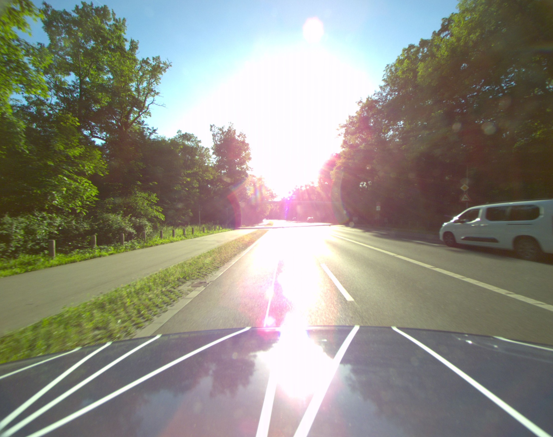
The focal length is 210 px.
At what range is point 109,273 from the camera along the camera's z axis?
23.2ft

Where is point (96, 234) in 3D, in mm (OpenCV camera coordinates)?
(-8654, 794, 10579)

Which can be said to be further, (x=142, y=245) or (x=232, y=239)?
(x=232, y=239)

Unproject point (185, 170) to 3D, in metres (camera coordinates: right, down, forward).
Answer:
(-9.65, -5.02, 22.93)

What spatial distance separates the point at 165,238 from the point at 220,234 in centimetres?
723

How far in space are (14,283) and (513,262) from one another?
48.2 ft

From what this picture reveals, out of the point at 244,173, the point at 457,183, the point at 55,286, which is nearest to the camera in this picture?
the point at 55,286

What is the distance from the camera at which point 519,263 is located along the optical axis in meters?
6.29

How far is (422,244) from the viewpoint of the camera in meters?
11.1

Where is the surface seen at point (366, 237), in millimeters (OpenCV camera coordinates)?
(6807, 1437, 15668)

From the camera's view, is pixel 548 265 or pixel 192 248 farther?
pixel 192 248

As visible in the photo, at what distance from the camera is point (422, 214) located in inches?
1020

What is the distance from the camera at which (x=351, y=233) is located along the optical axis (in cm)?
2002

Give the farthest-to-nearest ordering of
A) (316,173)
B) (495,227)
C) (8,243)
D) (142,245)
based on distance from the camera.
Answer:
(316,173) > (142,245) > (8,243) > (495,227)

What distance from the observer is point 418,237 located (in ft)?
45.1

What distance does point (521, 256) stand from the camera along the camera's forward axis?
6.07 meters

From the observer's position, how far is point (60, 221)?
10015 mm

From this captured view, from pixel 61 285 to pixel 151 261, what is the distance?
3.06 m

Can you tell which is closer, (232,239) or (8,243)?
(8,243)

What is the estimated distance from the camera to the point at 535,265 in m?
5.99

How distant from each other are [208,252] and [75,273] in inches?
192

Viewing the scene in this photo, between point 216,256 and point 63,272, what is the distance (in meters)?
4.86

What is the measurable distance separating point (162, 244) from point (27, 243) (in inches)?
243
